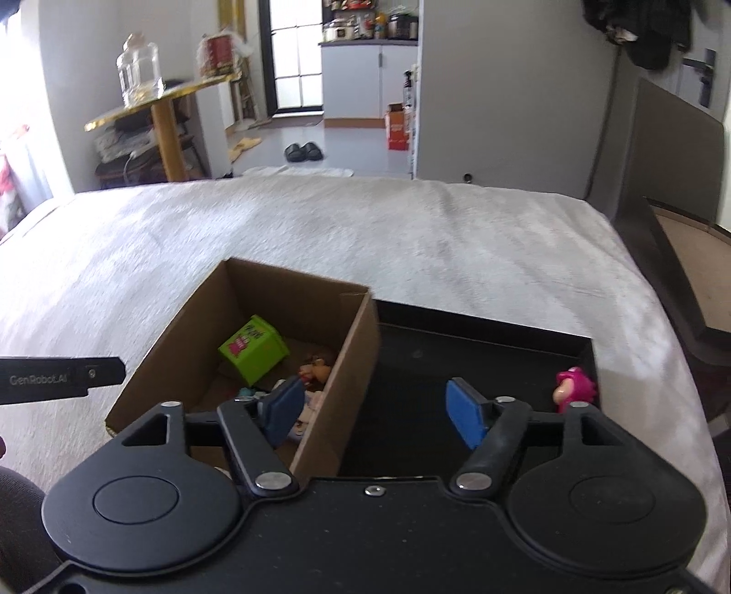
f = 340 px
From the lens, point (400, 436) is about 28.4 cm away.
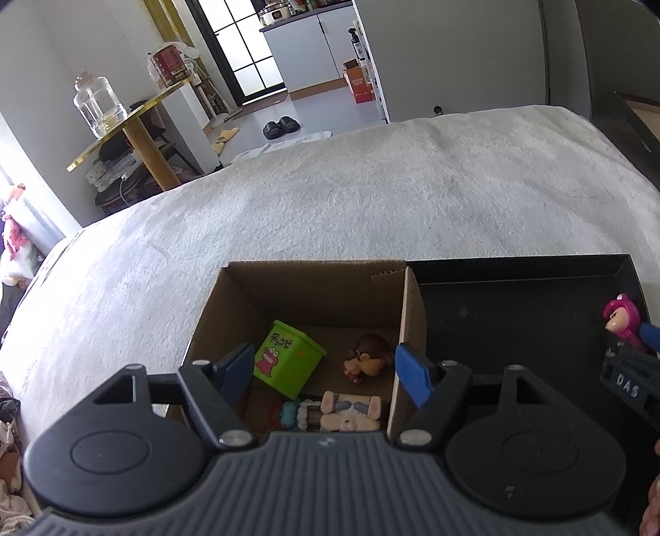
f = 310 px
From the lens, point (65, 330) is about 49.8 cm away.
